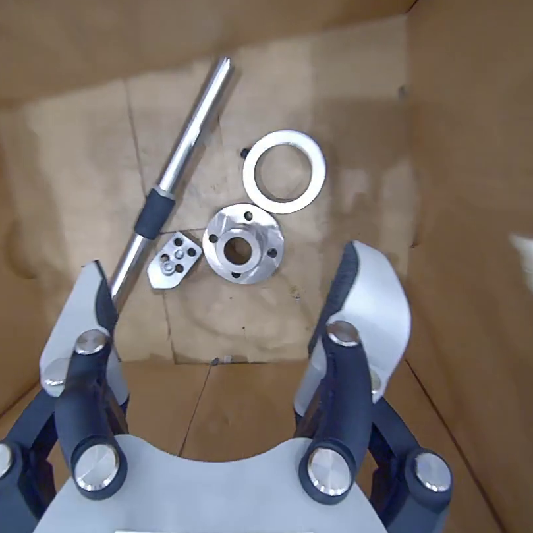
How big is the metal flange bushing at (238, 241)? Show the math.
Physical size ~ 5.5 cm
Endpoints: (207, 226), (279, 262)
Apparent size = sqrt((279 - 207)**2 + (262 - 226)**2) = 80 px
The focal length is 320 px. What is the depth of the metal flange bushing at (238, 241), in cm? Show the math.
Distance = focal length * physical size / apparent size = 320 * 5.5 / 80 = 22.0 cm
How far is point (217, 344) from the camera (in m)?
0.250
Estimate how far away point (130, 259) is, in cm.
22.9
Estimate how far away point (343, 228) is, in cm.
21.4
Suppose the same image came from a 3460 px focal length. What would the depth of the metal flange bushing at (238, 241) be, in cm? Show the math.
Distance = focal length * physical size / apparent size = 3460 * 5.5 / 80 = 237.9 cm
